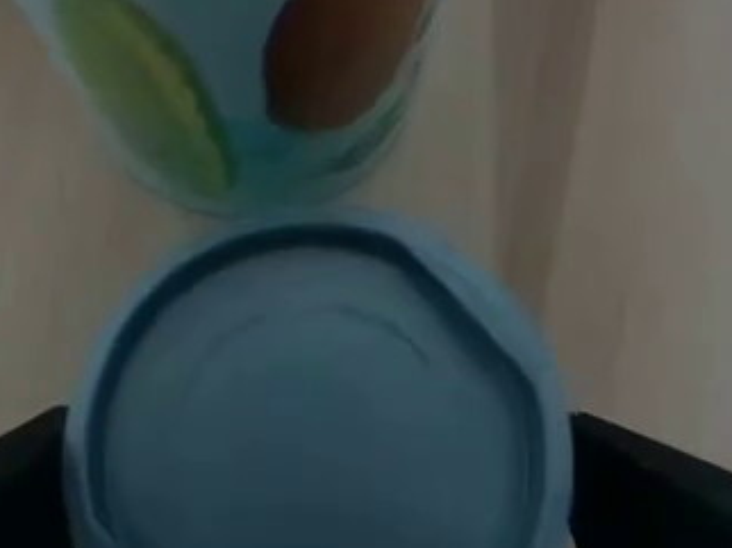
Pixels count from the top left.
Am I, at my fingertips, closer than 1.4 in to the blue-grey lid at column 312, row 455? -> Yep.
